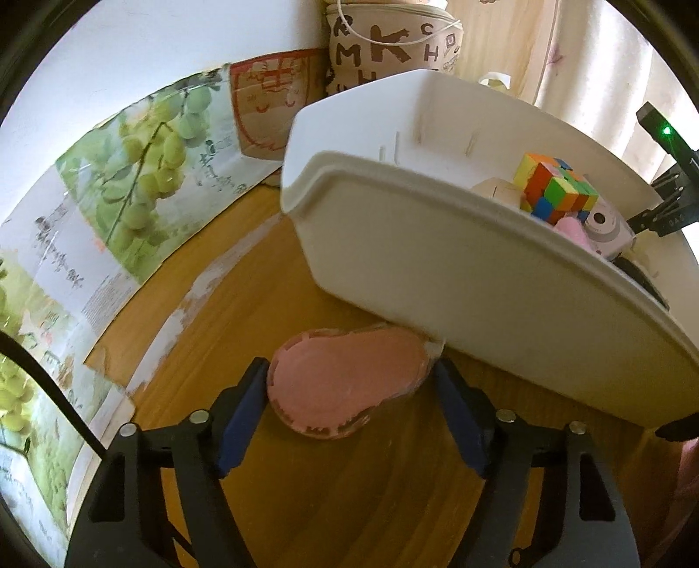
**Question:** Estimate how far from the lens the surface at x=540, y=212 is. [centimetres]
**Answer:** 15.9 cm

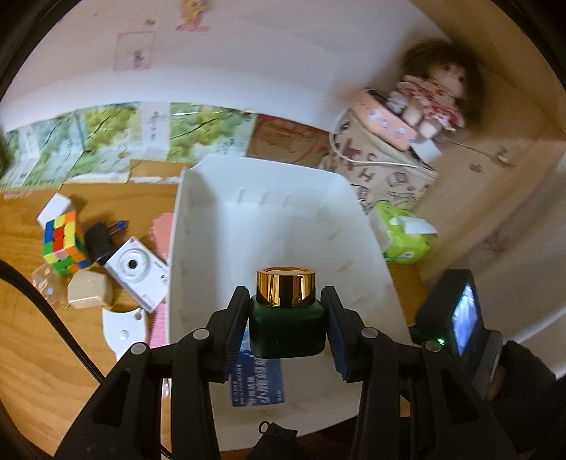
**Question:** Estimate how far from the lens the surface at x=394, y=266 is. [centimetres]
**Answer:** 37.5 cm

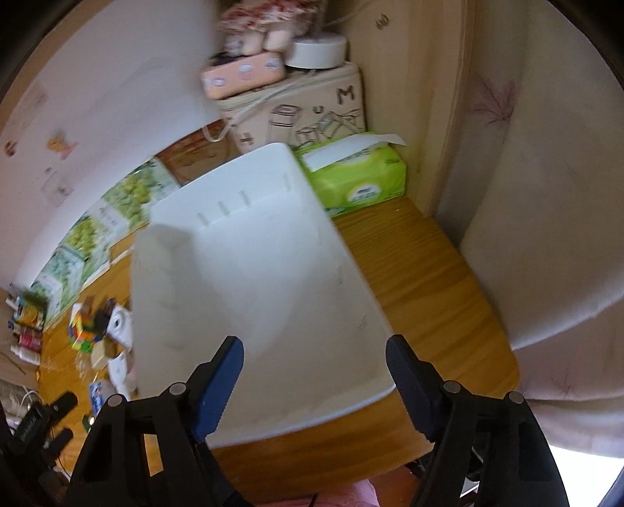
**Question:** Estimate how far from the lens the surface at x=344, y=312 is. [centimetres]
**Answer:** 26.0 cm

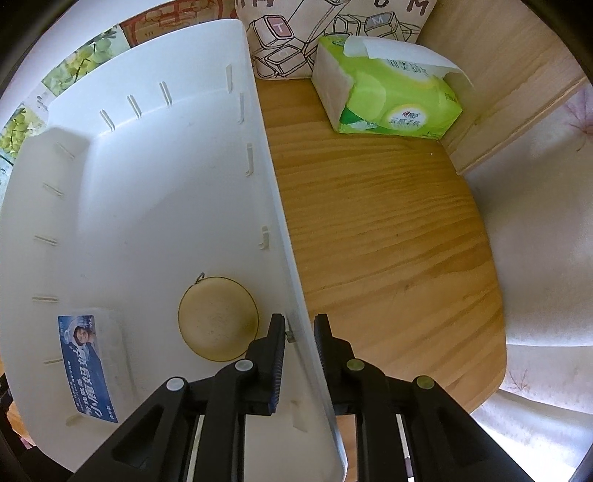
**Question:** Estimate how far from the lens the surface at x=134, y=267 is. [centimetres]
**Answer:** 15.5 cm

